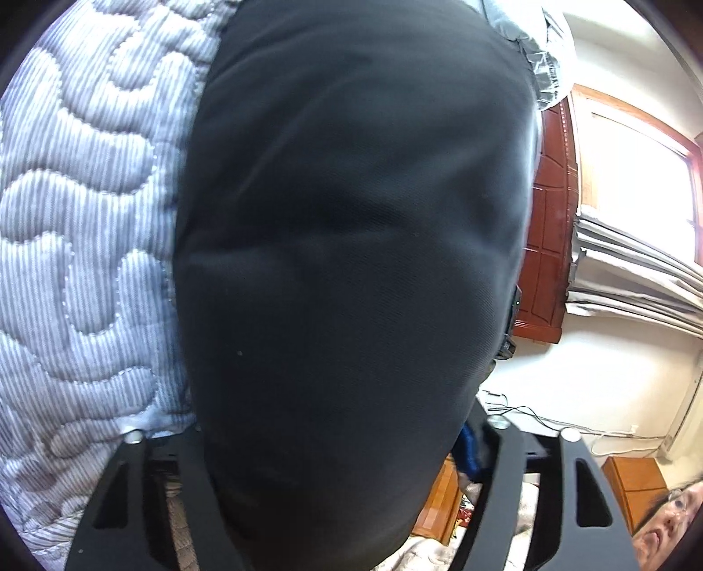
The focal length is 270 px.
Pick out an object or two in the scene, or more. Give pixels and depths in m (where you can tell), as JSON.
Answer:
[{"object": "quilted bedcover", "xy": [79, 229]}, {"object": "wooden panel", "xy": [552, 220], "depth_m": 1.089}]

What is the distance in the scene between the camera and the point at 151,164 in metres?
0.076

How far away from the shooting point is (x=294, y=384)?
0.208ft

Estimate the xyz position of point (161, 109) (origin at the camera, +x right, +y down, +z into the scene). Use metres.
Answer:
(-0.077, -0.077, 0.068)

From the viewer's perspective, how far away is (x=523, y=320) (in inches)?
48.29

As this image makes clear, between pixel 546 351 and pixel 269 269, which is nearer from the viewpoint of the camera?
pixel 269 269

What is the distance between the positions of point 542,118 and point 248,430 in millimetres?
1787

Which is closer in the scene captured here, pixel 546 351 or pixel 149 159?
pixel 149 159

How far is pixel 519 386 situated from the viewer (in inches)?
51.82

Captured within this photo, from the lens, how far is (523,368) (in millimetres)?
1302

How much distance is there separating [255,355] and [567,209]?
1637 millimetres

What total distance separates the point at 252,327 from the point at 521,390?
172.3 centimetres

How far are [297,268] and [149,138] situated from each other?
0.091 meters

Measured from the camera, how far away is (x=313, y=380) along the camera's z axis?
63 mm

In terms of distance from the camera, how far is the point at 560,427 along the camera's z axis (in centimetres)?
117.1

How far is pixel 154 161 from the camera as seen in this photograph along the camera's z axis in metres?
0.076

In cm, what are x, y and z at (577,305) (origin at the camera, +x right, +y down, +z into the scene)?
(124.3, 3.3, 107.9)
